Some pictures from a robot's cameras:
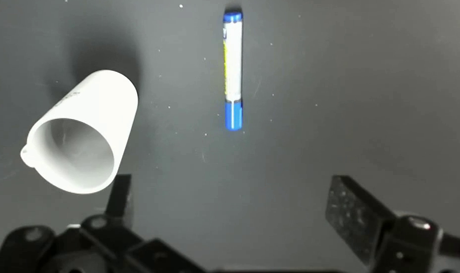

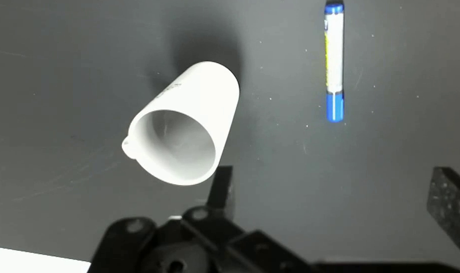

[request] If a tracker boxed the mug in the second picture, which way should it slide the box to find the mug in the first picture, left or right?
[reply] left
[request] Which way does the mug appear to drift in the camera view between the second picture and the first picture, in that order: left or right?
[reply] left
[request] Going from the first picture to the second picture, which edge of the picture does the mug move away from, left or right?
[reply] left
